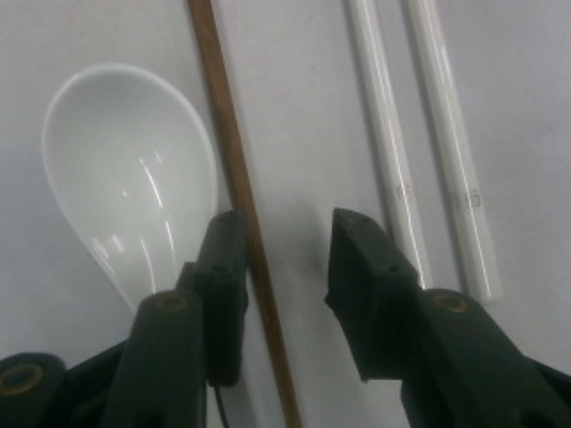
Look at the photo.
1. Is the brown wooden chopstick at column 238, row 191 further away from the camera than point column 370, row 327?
Yes
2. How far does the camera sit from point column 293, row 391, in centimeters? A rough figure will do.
12 centimeters from the camera.
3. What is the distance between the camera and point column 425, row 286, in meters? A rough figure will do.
Estimated at 0.12 meters.
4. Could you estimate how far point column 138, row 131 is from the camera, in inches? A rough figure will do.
Looks like 4 inches.
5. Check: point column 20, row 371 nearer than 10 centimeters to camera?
Yes
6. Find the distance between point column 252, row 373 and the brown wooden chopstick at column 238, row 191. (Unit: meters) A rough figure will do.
0.06 meters
